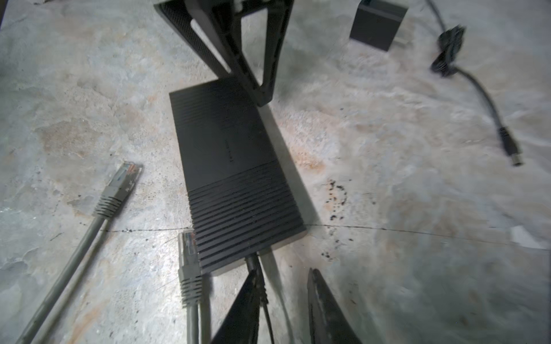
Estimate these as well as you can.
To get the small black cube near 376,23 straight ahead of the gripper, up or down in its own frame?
up

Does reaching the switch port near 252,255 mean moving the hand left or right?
left

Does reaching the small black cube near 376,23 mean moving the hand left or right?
right

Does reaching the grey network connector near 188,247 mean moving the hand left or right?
left

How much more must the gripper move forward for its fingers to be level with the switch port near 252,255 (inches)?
0.8 in

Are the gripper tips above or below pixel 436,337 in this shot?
above

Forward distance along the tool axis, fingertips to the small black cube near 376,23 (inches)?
7.6 in

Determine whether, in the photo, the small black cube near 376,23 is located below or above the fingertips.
above

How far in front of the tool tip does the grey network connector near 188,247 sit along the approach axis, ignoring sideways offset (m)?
0.032 m

